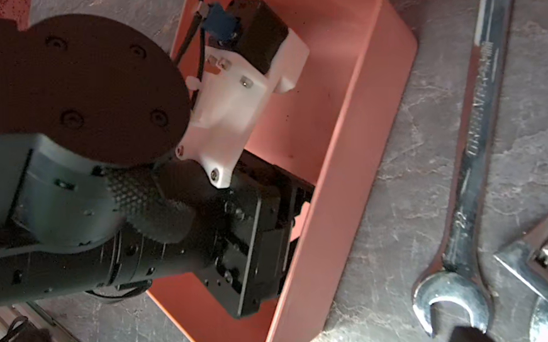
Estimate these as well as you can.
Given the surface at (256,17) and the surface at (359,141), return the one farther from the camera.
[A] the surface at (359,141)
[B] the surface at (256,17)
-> [A]
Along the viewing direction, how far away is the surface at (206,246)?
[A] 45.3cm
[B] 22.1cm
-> [B]
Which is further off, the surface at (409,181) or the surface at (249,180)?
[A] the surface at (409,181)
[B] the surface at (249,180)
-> [A]
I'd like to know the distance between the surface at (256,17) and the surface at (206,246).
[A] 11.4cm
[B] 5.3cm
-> [A]
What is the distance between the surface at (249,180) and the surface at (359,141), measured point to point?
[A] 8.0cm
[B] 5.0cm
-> [A]
